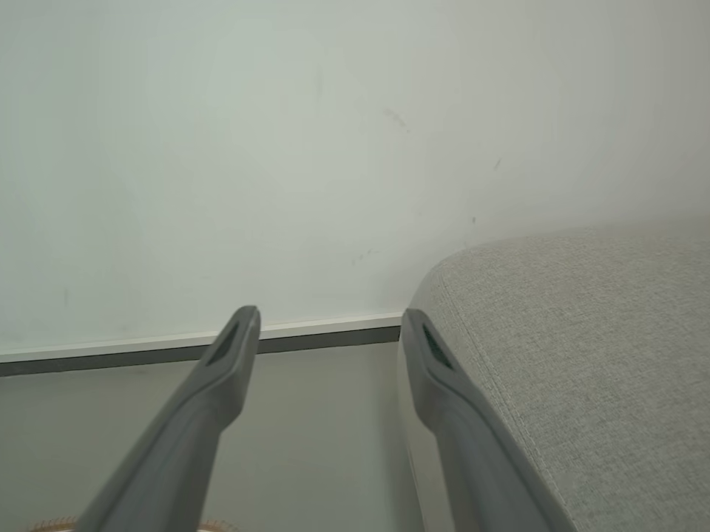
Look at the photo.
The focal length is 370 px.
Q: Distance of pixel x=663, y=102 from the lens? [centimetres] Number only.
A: 55.3
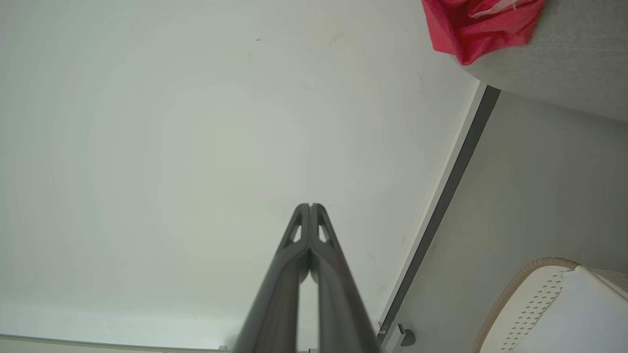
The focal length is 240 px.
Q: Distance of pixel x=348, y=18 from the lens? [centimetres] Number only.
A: 49.2
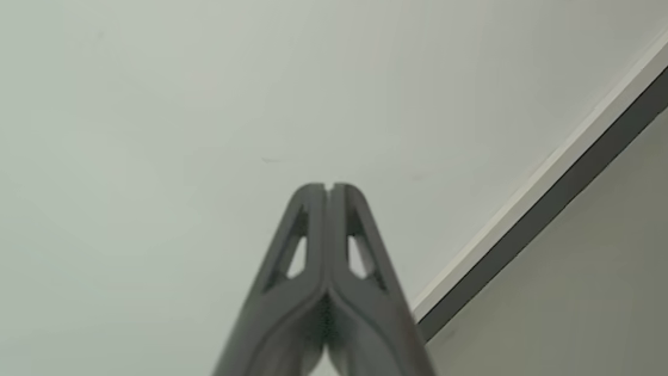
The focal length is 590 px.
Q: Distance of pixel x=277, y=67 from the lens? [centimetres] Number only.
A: 65.6
